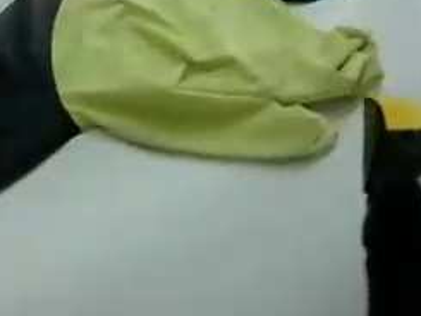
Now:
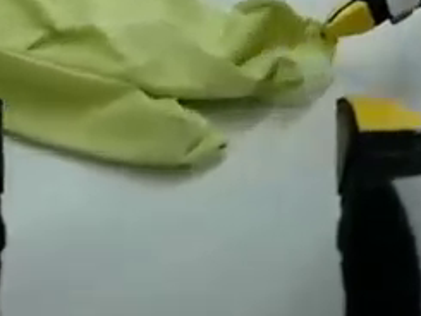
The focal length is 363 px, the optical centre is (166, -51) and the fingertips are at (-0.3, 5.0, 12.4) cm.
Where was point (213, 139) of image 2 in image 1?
[329, 131]
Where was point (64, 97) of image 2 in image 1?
[217, 116]
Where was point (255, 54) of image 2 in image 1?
[348, 59]
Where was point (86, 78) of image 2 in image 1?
[231, 99]
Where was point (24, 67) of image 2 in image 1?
[181, 99]
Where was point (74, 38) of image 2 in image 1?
[211, 66]
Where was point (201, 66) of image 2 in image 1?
[313, 75]
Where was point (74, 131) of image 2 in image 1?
[230, 141]
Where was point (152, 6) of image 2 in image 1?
[262, 29]
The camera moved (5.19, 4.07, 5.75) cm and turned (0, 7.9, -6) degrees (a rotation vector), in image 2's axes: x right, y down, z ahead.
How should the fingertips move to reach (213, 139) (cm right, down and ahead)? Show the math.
Same point in image 1: (329, 131)
Lens distortion: too large to triangulate
Estimated depth ≈ 20.3 cm
Right of the camera ≈ 3.0 cm
Down from the camera ≈ 11.9 cm
Offset = (right, down, depth) − fingertips = (3.0, 11.9, 20.3) − (-0.3, 5.0, 12.4) = (3.3, 6.9, 7.9) cm
Between the fingers? no
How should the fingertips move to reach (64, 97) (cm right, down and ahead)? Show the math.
Same point in image 1: (217, 116)
Lens distortion: too large to triangulate
Estimated depth ≈ 19.1 cm
Right of the camera ≈ -5.9 cm
Down from the camera ≈ 8.5 cm
Offset = (right, down, depth) − fingertips = (-5.9, 8.5, 19.1) − (-0.3, 5.0, 12.4) = (-5.6, 3.5, 6.7) cm
Between the fingers? no
